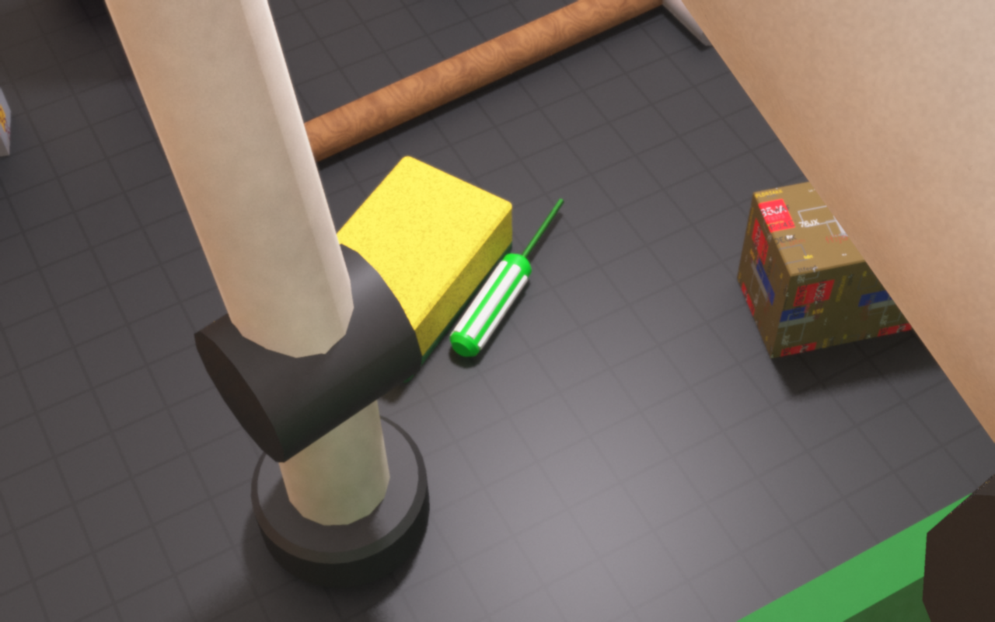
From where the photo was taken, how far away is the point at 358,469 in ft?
2.14

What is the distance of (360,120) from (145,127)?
14.3cm

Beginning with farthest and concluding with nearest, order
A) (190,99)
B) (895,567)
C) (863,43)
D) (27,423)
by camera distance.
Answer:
(27,423), (895,567), (190,99), (863,43)

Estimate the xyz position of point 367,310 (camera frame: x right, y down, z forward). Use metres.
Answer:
(-0.054, 0.000, 0.586)

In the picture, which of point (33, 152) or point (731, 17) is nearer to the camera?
point (731, 17)

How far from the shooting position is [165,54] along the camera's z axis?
0.47m

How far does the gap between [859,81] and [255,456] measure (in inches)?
24.21

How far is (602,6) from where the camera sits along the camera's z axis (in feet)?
3.00

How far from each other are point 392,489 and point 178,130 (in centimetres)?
26.1

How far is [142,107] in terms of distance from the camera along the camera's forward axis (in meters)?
0.90

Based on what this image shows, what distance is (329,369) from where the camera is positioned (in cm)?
57.9

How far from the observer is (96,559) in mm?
715

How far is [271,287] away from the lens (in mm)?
544

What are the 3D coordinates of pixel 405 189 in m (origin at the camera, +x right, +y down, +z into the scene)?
(-0.053, -0.070, 0.805)

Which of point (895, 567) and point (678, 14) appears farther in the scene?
point (678, 14)

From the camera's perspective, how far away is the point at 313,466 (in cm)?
63.9

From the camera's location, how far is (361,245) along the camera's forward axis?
781mm

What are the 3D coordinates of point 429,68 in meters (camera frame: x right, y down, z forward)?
(-0.043, -0.153, 0.885)

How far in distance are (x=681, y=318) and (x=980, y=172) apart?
636mm

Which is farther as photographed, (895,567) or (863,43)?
(895,567)

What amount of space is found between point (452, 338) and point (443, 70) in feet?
0.65

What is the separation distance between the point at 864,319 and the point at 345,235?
0.29m

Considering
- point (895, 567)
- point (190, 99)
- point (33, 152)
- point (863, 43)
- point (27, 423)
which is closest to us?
point (863, 43)
